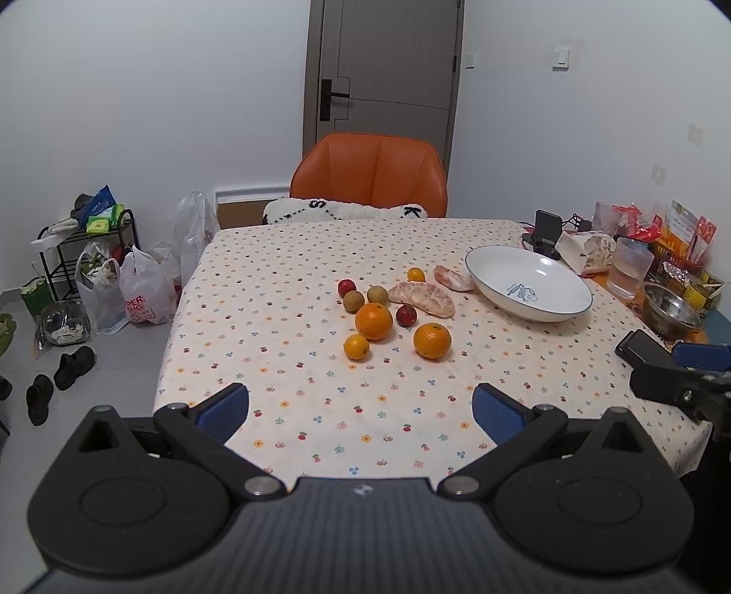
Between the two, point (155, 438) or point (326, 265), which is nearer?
point (155, 438)

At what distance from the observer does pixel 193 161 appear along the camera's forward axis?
155.7 cm

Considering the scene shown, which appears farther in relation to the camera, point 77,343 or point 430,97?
point 430,97

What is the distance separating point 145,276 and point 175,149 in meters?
0.722

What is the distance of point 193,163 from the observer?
1.560 metres

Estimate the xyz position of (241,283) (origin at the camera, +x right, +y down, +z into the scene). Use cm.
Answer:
(-17.2, -3.1, 46.3)

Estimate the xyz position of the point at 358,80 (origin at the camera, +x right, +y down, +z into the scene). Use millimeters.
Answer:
(-20, -1213, 1550)

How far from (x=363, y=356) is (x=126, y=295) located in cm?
144.9

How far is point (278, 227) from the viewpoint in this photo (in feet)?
2.150

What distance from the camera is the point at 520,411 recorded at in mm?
101

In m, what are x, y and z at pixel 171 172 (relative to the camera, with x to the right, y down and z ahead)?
(-1.043, -0.727, 1.543)

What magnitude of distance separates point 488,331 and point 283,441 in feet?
0.901

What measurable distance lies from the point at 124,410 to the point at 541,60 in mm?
2269

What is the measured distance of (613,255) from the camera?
532 millimetres

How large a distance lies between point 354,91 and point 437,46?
1.920 feet

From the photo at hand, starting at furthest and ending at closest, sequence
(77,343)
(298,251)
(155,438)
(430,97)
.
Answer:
(430,97) → (77,343) → (298,251) → (155,438)

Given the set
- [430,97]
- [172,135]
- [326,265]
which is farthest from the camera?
[430,97]

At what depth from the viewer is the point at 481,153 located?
5.289 ft

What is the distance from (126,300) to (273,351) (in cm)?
138.4

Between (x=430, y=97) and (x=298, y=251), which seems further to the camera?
(x=430, y=97)

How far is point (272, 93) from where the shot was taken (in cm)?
148.3

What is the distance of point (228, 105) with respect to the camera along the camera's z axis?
4.759 ft

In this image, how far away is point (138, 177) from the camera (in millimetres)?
1488
